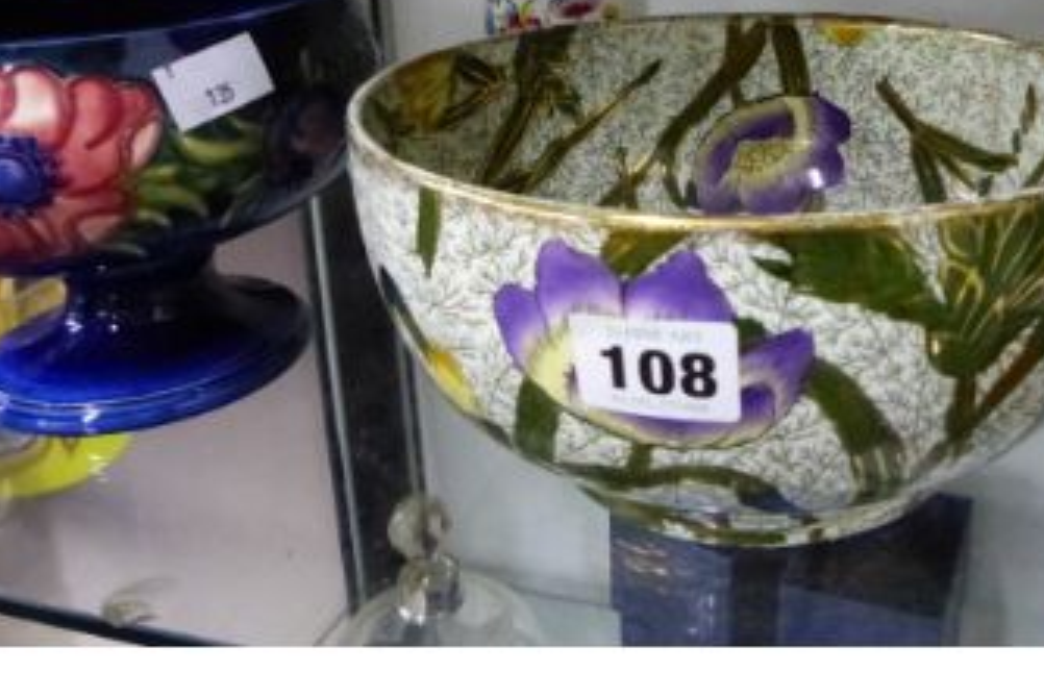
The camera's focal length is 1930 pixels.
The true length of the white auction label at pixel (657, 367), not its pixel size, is 44 mm.
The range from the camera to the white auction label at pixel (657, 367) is 507 mm.
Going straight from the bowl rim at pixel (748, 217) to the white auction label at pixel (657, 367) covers 50 mm.
